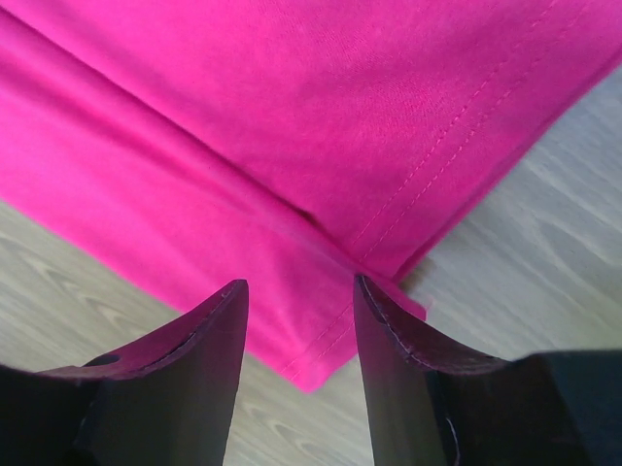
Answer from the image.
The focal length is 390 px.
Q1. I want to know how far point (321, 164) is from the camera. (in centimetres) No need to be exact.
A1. 15 centimetres

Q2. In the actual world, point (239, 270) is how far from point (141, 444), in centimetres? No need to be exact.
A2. 13 centimetres

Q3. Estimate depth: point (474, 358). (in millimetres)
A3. 70 millimetres

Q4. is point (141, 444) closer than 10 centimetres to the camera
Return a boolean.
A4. True

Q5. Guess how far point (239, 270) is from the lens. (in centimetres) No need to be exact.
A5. 19 centimetres

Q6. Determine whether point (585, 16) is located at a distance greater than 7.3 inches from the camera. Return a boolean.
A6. False

